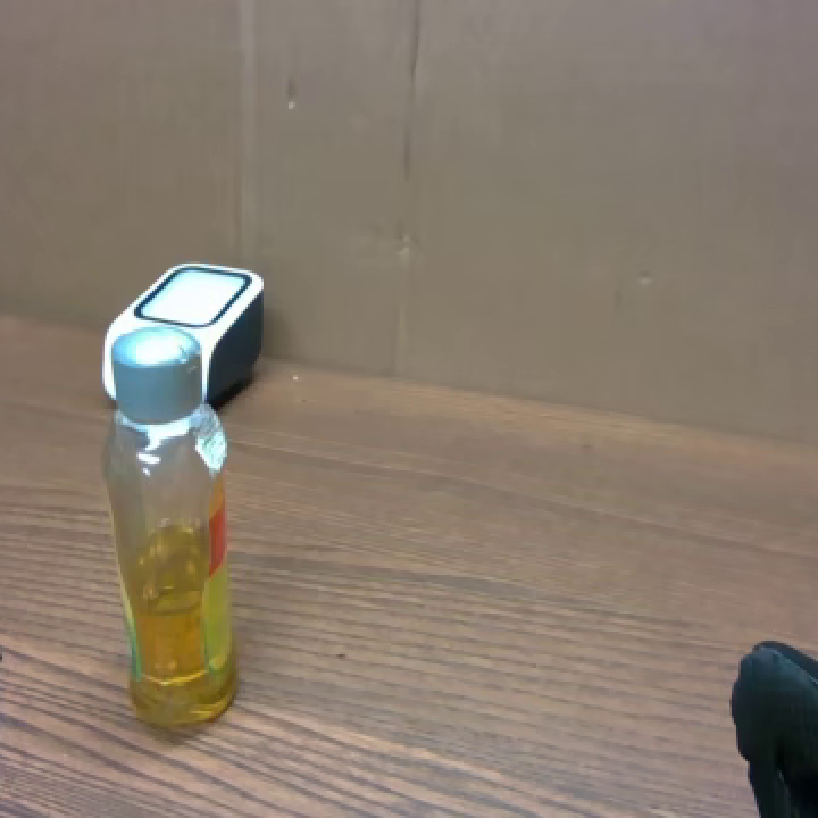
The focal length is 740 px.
With respect to the fingertips, the silver cap at (155, 353) shows up on the left side of the frame.
The sideways direction that takes the gripper away from the bottle is right.
